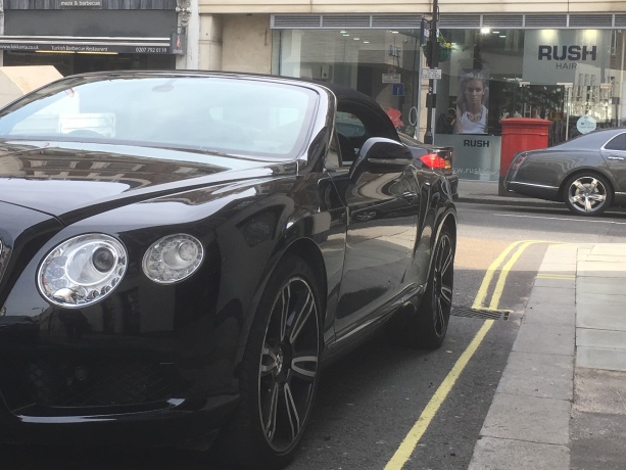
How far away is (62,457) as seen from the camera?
3.88 metres

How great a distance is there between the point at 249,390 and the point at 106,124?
160cm

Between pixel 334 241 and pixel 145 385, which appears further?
pixel 334 241

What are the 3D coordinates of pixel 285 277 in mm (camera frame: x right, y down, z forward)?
(-98, 147, 3811)

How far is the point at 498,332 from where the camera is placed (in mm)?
7200

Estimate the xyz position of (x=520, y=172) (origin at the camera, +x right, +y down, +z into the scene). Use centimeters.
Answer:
(342, -105, 1835)

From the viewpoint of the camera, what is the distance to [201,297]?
3.32m

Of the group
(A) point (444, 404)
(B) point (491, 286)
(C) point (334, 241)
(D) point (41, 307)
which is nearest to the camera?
(D) point (41, 307)

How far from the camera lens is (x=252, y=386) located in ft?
11.9

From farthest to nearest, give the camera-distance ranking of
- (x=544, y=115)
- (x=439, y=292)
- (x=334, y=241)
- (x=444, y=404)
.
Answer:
(x=544, y=115) > (x=439, y=292) > (x=444, y=404) > (x=334, y=241)

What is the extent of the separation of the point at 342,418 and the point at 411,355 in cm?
157

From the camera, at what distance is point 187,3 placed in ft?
81.1

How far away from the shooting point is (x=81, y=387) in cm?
321

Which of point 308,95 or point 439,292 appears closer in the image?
point 308,95

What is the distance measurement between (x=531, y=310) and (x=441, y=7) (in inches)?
645

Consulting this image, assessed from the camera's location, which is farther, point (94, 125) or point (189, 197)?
point (94, 125)

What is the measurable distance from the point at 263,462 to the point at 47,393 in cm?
92

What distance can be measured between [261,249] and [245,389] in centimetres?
46

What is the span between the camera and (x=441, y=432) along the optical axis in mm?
4719

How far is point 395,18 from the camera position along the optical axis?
23.7 meters

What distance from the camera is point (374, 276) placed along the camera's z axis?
5.04m

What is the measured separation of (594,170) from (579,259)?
22.5ft

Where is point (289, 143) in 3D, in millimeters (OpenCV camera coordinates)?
(-99, -381, 4516)
